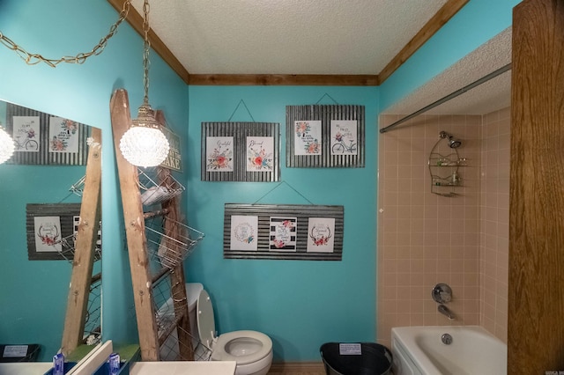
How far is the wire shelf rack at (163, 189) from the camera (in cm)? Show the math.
Edge pixels: (138, 186), (184, 186)
Actual size ~ 27.2 cm
Size in pixels = 184 - 138 = 46 px
Focal length ~ 240 px
Depth = focal length * actual size / size in pixels = 240 * 27.2 / 46 = 141.9 cm
